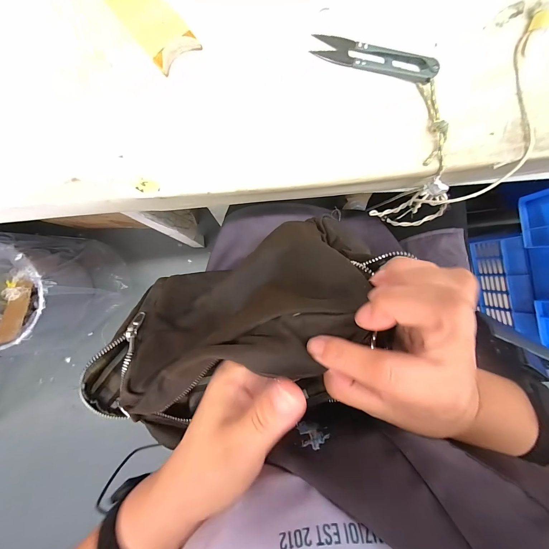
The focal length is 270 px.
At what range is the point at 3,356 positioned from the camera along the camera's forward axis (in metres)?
0.920

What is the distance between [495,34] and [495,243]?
632 mm

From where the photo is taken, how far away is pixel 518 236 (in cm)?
65.1

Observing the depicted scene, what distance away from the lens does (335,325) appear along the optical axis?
16.0cm

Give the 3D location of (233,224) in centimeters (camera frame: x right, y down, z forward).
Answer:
(-5.4, -6.5, 34.9)

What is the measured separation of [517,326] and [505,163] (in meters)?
0.636

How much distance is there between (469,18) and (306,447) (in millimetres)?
370

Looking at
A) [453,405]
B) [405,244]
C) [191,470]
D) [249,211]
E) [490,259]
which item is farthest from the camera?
[490,259]

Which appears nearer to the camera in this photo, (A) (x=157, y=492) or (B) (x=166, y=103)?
(A) (x=157, y=492)

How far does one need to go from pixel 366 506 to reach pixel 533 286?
2.448 feet

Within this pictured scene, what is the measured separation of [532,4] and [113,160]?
0.374m

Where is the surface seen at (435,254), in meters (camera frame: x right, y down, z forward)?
(0.213, -0.027, 0.355)

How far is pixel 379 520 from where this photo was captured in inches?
5.21

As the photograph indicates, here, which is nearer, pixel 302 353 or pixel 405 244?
pixel 302 353

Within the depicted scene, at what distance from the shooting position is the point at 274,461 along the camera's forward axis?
0.584 ft

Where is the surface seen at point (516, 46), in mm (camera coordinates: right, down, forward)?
(210, -198, 233)

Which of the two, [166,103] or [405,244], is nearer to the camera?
[166,103]

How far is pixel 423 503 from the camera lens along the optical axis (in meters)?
0.130

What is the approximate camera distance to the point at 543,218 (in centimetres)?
57.9

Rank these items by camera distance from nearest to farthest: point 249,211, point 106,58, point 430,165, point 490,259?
1. point 106,58
2. point 430,165
3. point 249,211
4. point 490,259

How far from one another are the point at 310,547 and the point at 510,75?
371mm

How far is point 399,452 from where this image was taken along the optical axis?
154 millimetres

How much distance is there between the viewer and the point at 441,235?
0.362 metres
